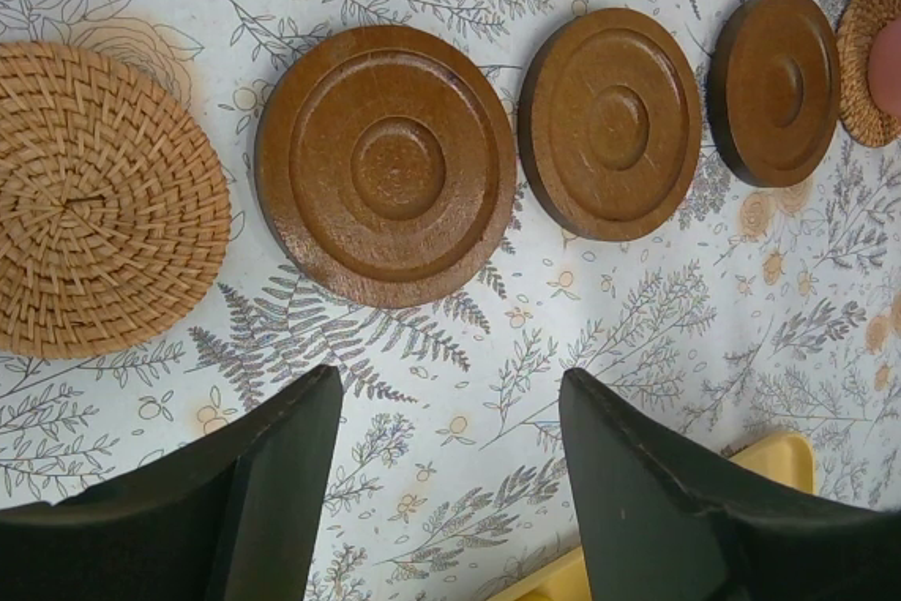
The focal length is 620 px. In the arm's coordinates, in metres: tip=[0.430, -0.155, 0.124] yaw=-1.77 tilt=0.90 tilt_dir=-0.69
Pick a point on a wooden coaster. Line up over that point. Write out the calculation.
Wooden coaster: at (387, 150)
Where the gripper would land: (312, 320)
Gap right in the image: about 0.029 m
Gap up in the image: about 0.066 m
Image right, in the arm's axes = (cos(yaw), sin(yaw)) = (cos(-1.77), sin(-1.77)) = (-0.198, -0.980)
Image up, in the arm's axes = (-sin(yaw), cos(yaw)) = (0.980, -0.198)
Move = gap right * image right + gap up * image up = 0.029 * (-0.198, -0.980) + 0.066 * (0.980, -0.198) = (0.059, -0.041) m
Target = tip + move = (0.430, -0.155) + (0.059, -0.041) = (0.489, -0.196) m
Length of the move = sqrt(0.059^2 + (-0.041)^2) = 0.072 m
Already lined up (within 0.02 m)? 0.072 >= 0.02, so no
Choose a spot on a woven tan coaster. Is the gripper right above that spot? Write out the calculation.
Woven tan coaster: at (92, 213)
Where the gripper would land: (312, 320)
Gap right in the image: about -0.073 m
Gap up in the image: about 0.040 m
Image right, in the arm's axes = (cos(yaw), sin(yaw)) = (cos(-1.77), sin(-1.77)) = (-0.198, -0.980)
Image up, in the arm's axes = (-sin(yaw), cos(yaw)) = (0.980, -0.198)
Move = gap right * image right + gap up * image up = -0.073 * (-0.198, -0.980) + 0.040 * (0.980, -0.198) = (0.054, 0.064) m
Target = tip + move = (0.430, -0.155) + (0.054, 0.064) = (0.484, -0.091) m
Length of the move = sqrt(0.054^2 + 0.064^2) = 0.084 m
Lined up (within 0.02 m)? 0.084 >= 0.02, so no
